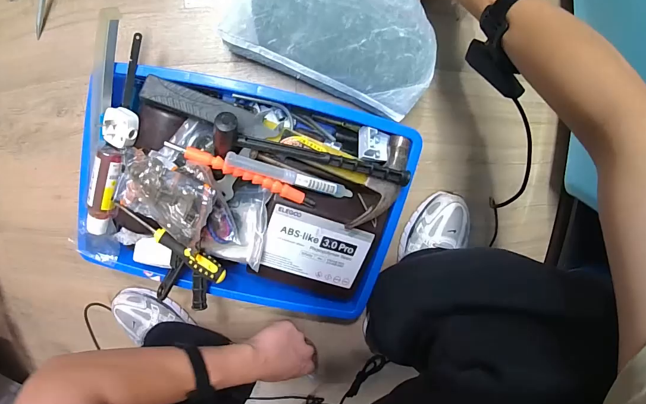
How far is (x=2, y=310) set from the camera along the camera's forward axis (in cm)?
56.0

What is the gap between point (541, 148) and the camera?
57.9cm

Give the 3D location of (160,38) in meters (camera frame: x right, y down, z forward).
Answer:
(-0.224, -0.238, 0.449)

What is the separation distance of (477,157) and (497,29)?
1.046 ft

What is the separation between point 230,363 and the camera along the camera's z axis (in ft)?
1.351

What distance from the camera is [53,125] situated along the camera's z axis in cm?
46.3

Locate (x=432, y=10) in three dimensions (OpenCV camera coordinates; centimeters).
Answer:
(17.8, -28.5, 48.4)

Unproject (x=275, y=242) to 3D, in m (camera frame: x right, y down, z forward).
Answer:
(-0.060, 0.051, 0.461)

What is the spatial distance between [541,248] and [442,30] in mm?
457

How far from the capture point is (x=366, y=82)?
1.446 feet

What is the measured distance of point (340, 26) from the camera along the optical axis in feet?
1.282

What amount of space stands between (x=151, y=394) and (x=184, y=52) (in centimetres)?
44.6

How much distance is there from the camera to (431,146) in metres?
0.552

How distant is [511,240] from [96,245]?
706 millimetres

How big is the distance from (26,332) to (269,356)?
0.605 metres

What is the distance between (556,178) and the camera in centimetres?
60.2

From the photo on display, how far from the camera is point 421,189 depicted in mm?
572

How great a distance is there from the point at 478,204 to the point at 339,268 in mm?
287
